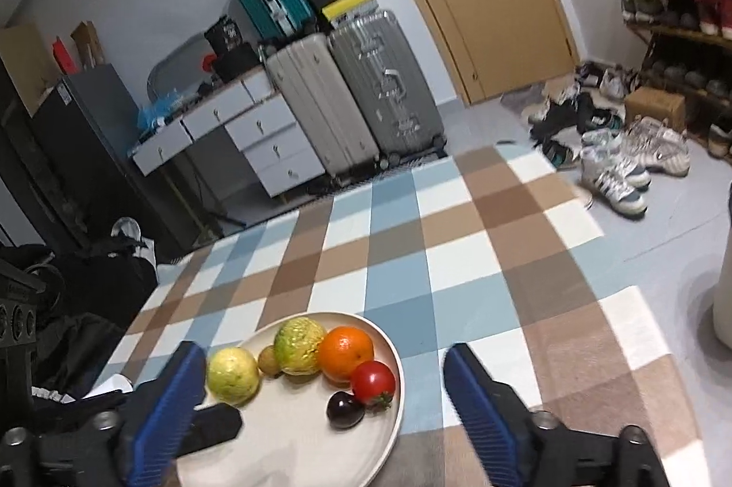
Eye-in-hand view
**For moving the red tomato at (x=373, y=380) to the cream plate at (x=308, y=480), state the direction in the image: up or down.**
down

**Based on the image, is the red tomato at (x=373, y=380) less than 0.07 m across? Return a boolean.**
true

**With respect to the red tomato at (x=373, y=380), what is the relative position of the dark plum at (x=345, y=408) along the camera's left/right, up/down and forward/back axes? (Unit: meters)**
0.018 m to the left / 0.021 m down / 0.000 m forward

